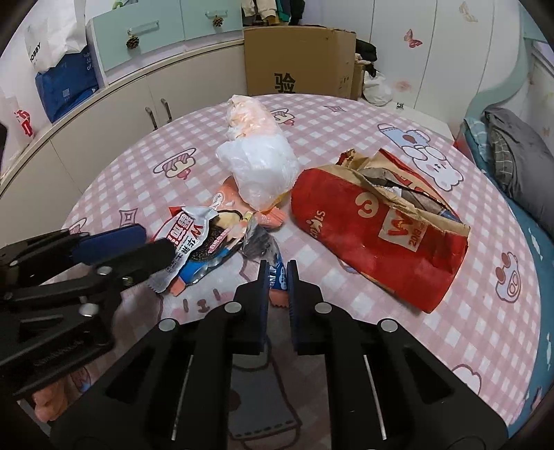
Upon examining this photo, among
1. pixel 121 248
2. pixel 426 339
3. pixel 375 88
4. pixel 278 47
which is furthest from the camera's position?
pixel 375 88

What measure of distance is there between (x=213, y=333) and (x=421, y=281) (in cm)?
11.3

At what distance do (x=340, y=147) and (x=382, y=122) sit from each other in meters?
0.113

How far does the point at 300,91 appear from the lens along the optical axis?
83.2 cm

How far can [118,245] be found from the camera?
0.115 meters

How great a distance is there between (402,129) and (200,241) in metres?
0.296

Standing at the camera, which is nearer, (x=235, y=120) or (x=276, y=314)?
(x=276, y=314)

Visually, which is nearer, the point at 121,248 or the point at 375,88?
the point at 121,248

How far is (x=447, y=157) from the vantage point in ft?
0.713

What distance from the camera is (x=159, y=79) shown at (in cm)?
56.0

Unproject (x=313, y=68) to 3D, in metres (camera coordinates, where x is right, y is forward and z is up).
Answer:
(0.145, 0.722, 0.597)

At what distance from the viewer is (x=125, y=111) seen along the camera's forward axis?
512 millimetres

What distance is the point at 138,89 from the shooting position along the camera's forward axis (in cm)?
50.9

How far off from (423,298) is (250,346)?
0.335 ft

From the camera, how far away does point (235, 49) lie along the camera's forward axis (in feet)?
2.509

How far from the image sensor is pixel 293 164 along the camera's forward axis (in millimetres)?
160

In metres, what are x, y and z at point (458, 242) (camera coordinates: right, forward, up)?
(0.100, 0.086, -0.016)

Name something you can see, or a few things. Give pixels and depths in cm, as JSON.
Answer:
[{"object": "crumpled red paper bag", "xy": [377, 228], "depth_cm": 11.8}, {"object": "cookie wrapper", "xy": [215, 249], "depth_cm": 13.6}, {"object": "white plastic bag", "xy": [260, 166], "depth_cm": 14.9}]
